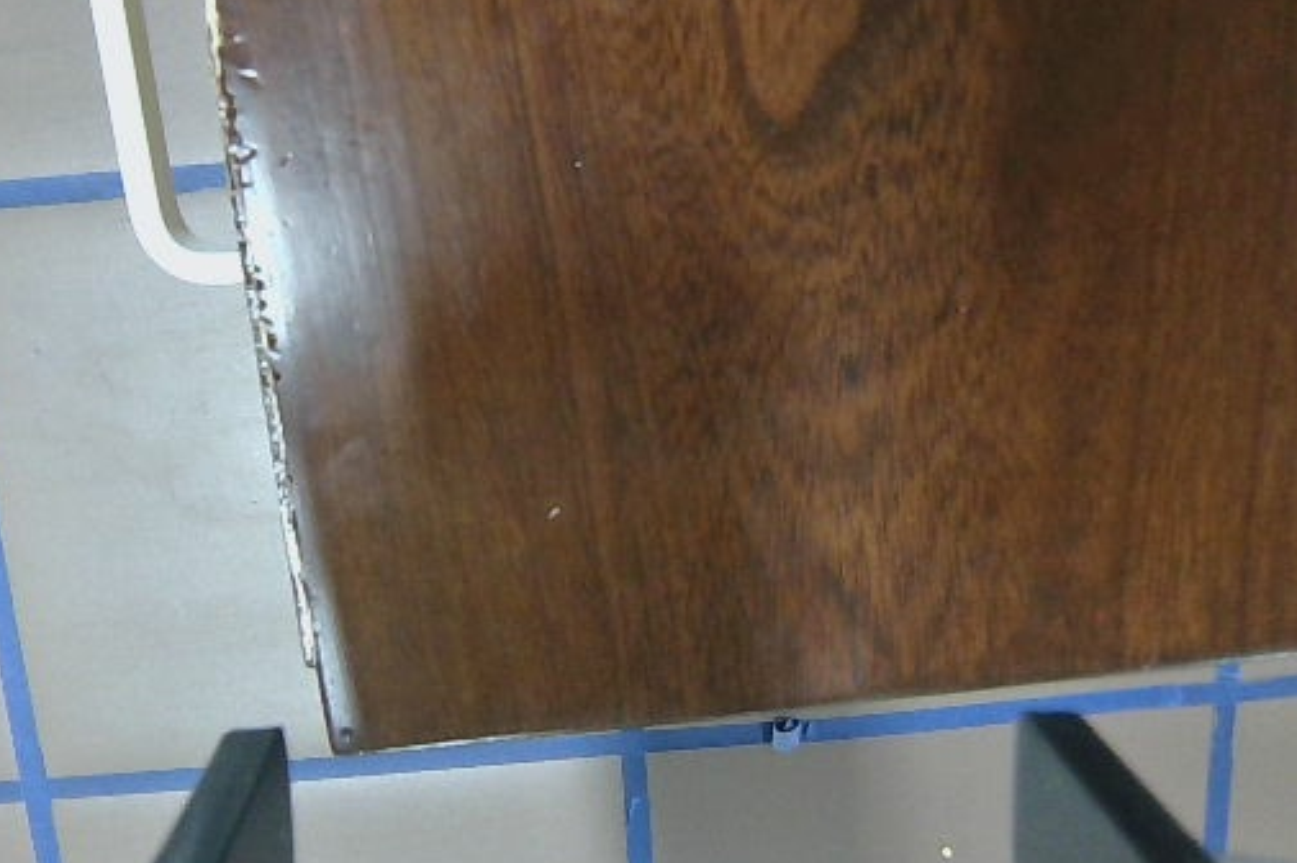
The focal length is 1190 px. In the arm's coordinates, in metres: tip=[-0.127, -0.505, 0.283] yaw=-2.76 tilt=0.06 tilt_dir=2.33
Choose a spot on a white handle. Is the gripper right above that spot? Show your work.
White handle: pixel (165, 237)
Spot straight below the gripper: (607, 545)
Error right in the image ≈ -0.098 m
Error up in the image ≈ 0.057 m
Image right, in the arm's axes = (cos(yaw), sin(yaw)) = (cos(-2.76), sin(-2.76)) = (-0.928, -0.372)
Image up, in the arm's axes = (-sin(yaw), cos(yaw)) = (0.372, -0.928)
Move = error right × image right + error up × image up = -0.098 × (-0.928, -0.372) + 0.057 × (0.372, -0.928) = (0.112, -0.016) m
New position = tip + move = (-0.127, -0.505) + (0.112, -0.016) = (-0.015, -0.521) m
Distance to move = √(0.112² + (-0.016)²) = 0.113 m
Lined up (within 0.02 m)? 0.113 ≥ 0.02, so no
